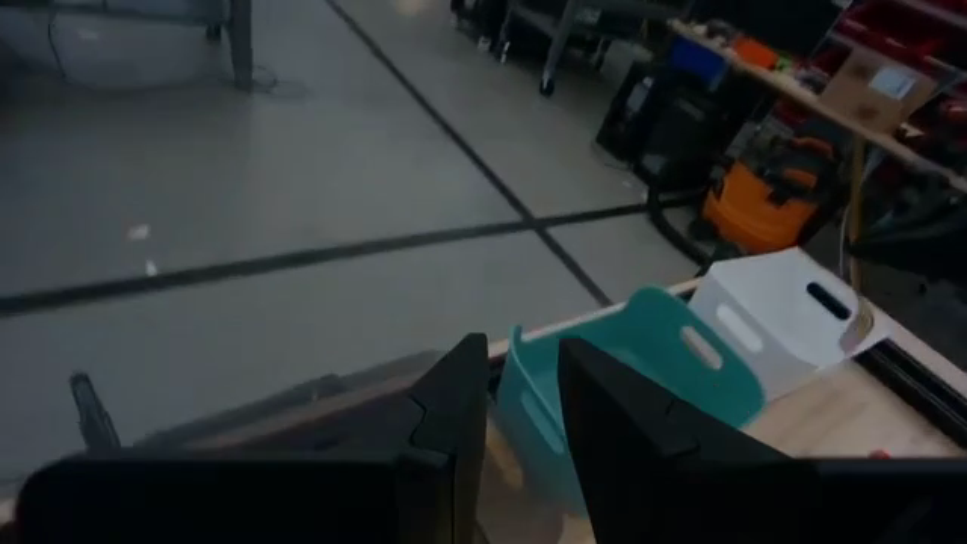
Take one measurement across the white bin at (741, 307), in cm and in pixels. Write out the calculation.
Real size ≈ 14.1 cm
Opposite edges: (742, 259), (832, 366)
Apparent size = √((832 - 742)² + (366 - 259)²) = 140 px
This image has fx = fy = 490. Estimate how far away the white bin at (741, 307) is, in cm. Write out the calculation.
Distance = focal length · real size / apparent size = 490 · 14.1 / 140 = 49.4 cm
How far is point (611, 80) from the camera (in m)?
4.360
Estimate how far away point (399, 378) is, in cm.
31.1
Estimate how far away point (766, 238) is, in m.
2.439
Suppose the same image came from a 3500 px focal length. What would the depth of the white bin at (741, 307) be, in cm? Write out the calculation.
Distance = focal length · real size / apparent size = 3500 · 14.1 / 140 = 352.5 cm
